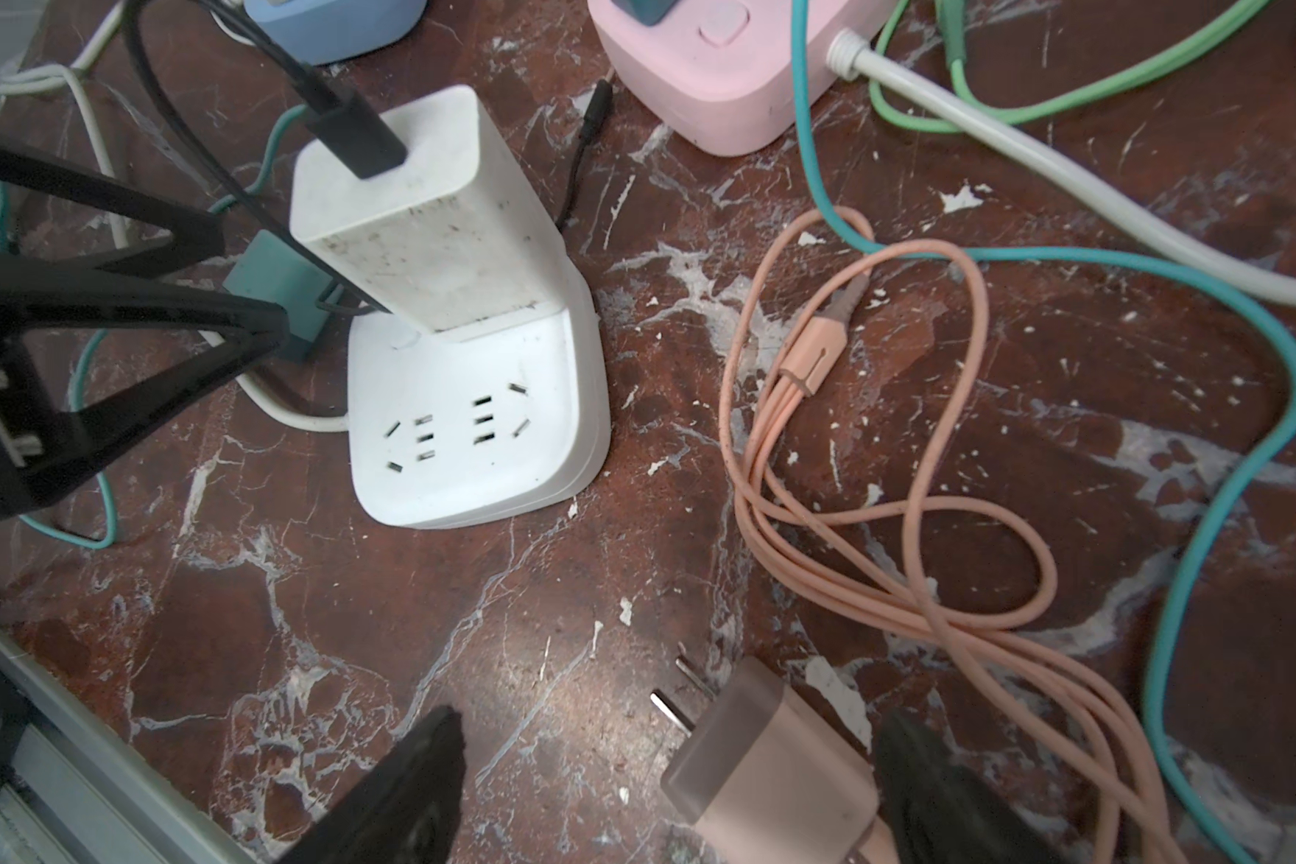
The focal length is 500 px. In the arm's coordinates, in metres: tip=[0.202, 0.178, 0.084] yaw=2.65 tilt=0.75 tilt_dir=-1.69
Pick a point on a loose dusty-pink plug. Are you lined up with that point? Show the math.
Loose dusty-pink plug: pixel (770, 772)
Spot straight below the gripper: (731, 658)
Error right in the image ≈ 0.015 m
Error up in the image ≈ -0.023 m
Image right, in the arm's axes = (cos(yaw), sin(yaw)) = (cos(2.65), sin(2.65)) = (-0.882, 0.472)
Image up, in the arm's axes = (-sin(yaw), cos(yaw)) = (-0.472, -0.882)
Move = error right · image right + error up · image up = 0.015 · (-0.882, 0.472) + (-0.023) · (-0.472, -0.882) = (-0.002, 0.027) m
Target = tip + move = (0.202, 0.178) + (-0.002, 0.027) = (0.200, 0.205) m
Length of the move = √((-0.002)² + 0.027²) = 0.027 m
Lined up (within 0.02 m)? 0.027 ≥ 0.02, so no
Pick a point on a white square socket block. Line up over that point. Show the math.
White square socket block: pixel (472, 444)
Spot straight below the gripper: (731, 658)
Error right in the image ≈ -0.082 m
Error up in the image ≈ 0.066 m
Image right, in the arm's axes = (cos(yaw), sin(yaw)) = (cos(2.65), sin(2.65)) = (-0.882, 0.472)
Image up, in the arm's axes = (-sin(yaw), cos(yaw)) = (-0.472, -0.882)
Move = error right · image right + error up · image up = -0.082 · (-0.882, 0.472) + 0.066 · (-0.472, -0.882) = (0.041, -0.097) m
Target = tip + move = (0.202, 0.178) + (0.041, -0.097) = (0.243, 0.081) m
Length of the move = √(0.041² + (-0.097)²) = 0.105 m
Already lined up (within 0.02 m)? 0.105 ≥ 0.02, so no
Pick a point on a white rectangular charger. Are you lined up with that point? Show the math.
White rectangular charger: pixel (425, 222)
Spot straight below the gripper: (731, 658)
Error right in the image ≈ -0.058 m
Error up in the image ≈ 0.108 m
Image right, in the arm's axes = (cos(yaw), sin(yaw)) = (cos(2.65), sin(2.65)) = (-0.882, 0.472)
Image up, in the arm's axes = (-sin(yaw), cos(yaw)) = (-0.472, -0.882)
Move = error right · image right + error up · image up = -0.058 · (-0.882, 0.472) + 0.108 · (-0.472, -0.882) = (0.000, -0.123) m
Target = tip + move = (0.202, 0.178) + (0.000, -0.123) = (0.202, 0.055) m
Length of the move = √(0.000² + (-0.123)²) = 0.123 m
Lined up (within 0.02 m)? 0.123 ≥ 0.02, so no
